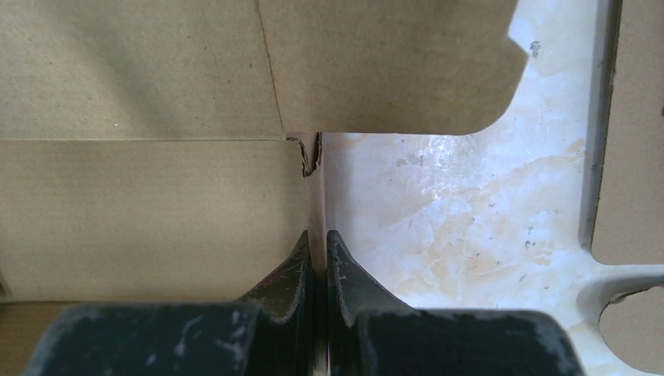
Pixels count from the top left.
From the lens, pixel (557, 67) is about thirteen centimetres away.
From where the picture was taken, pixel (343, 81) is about thirteen centimetres away.
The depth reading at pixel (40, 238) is sixteen centimetres.
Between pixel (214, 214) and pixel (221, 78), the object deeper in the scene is pixel (214, 214).
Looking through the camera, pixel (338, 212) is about fifteen centimetres away.
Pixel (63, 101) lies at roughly thirteen centimetres from the camera.
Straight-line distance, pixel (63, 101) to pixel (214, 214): seven centimetres.
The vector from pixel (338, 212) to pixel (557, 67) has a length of ten centimetres.
